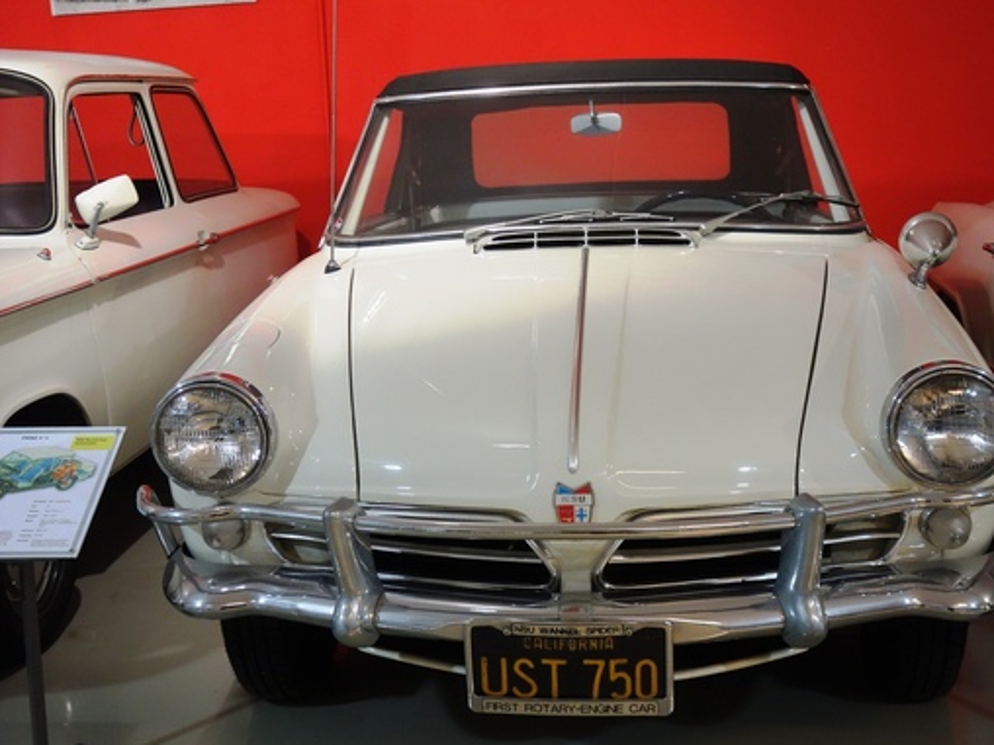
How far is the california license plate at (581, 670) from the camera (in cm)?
205.4
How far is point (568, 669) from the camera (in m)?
2.04
